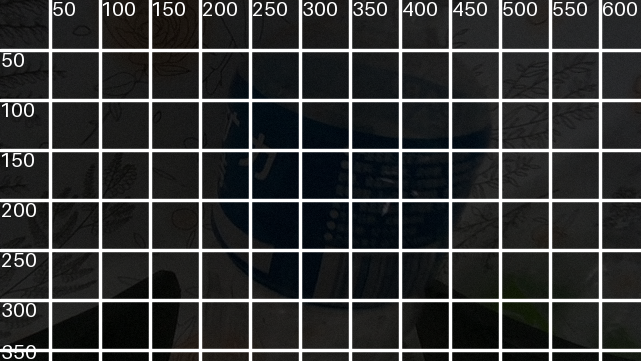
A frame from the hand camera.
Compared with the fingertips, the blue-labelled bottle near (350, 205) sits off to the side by 1 cm to the right.
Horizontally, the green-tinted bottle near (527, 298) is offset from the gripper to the right.
